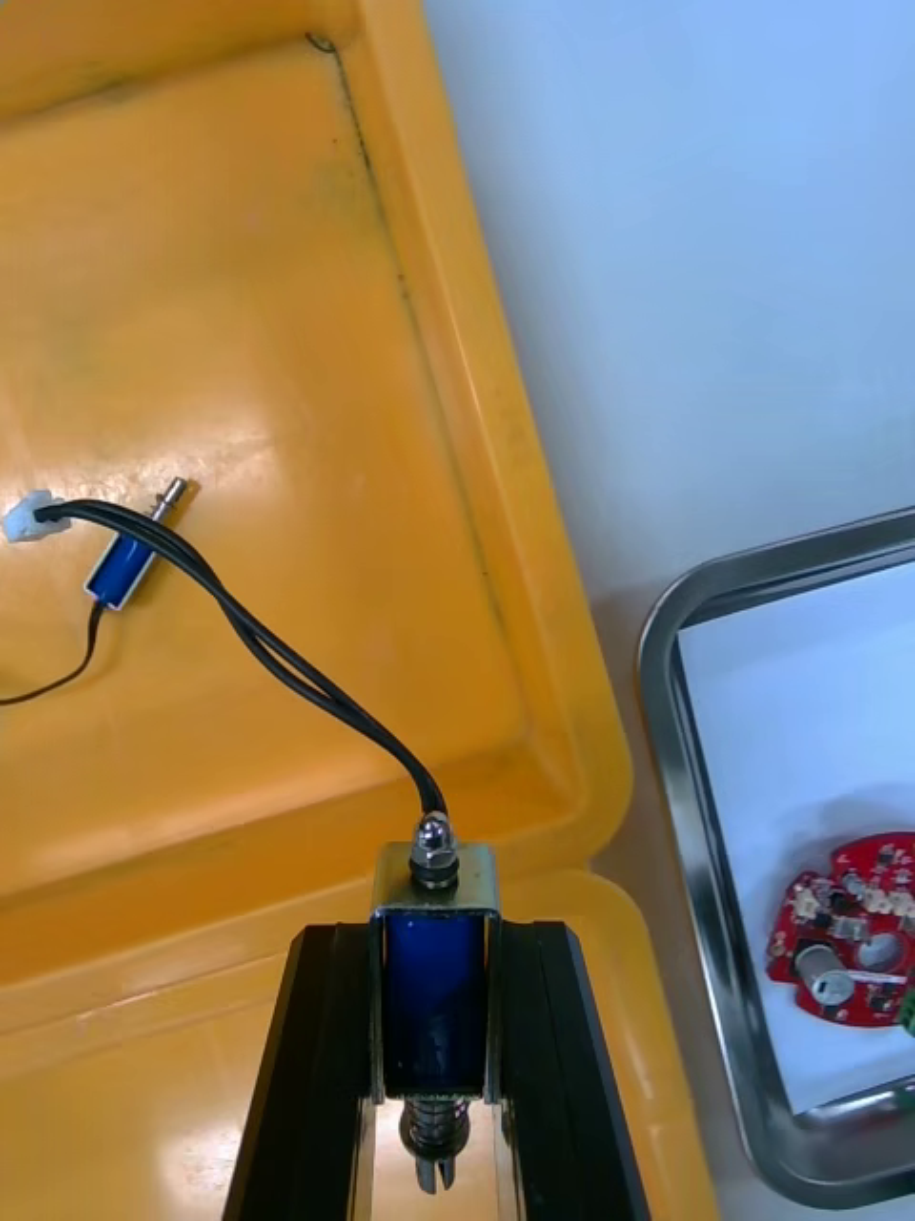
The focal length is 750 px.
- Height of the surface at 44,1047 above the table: 64 mm.
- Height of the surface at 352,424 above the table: 0 mm.
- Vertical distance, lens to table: 283 mm.
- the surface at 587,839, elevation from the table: 66 mm.
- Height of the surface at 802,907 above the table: 15 mm.
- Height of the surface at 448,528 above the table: 0 mm.
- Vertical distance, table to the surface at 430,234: 67 mm.
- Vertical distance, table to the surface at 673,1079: 65 mm.
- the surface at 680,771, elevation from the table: 28 mm.
